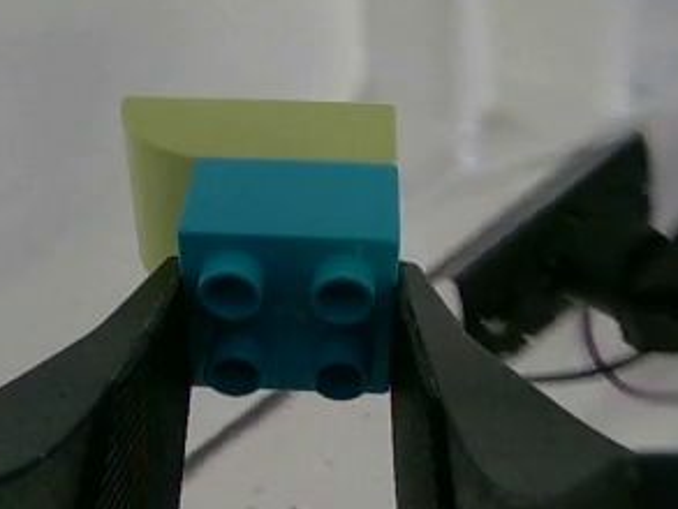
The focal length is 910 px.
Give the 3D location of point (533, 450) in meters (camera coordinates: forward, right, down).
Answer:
(0.077, 0.016, 0.016)

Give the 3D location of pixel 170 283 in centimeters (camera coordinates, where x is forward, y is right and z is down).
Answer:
(12.9, -2.4, 0.4)

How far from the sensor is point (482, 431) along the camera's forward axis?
3.23 inches

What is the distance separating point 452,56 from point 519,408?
0.322m

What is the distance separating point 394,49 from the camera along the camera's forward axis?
1.387 feet

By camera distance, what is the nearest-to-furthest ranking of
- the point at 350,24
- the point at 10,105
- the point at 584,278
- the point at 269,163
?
the point at 269,163
the point at 10,105
the point at 350,24
the point at 584,278

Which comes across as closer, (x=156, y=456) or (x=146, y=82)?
(x=156, y=456)

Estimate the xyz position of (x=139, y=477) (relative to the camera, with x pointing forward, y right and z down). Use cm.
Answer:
(10.1, -2.2, 2.4)

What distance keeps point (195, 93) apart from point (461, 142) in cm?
12.4

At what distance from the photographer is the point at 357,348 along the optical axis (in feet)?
0.432

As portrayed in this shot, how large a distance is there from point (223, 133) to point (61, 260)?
0.267 meters

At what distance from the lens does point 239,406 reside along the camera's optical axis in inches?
18.94

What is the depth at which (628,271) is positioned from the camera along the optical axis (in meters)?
0.531

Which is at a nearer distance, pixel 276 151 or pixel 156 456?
pixel 156 456

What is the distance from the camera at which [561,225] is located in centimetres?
58.2

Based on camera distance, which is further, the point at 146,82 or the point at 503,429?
the point at 146,82

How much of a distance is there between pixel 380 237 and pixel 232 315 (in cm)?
2.3

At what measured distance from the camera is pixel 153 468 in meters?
0.111

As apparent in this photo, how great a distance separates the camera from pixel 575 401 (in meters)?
0.731

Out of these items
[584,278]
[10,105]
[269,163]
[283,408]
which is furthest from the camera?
[584,278]

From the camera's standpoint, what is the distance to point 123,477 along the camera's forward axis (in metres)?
0.094

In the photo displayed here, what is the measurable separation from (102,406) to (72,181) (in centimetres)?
30.9

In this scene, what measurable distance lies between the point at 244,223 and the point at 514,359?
0.554 meters
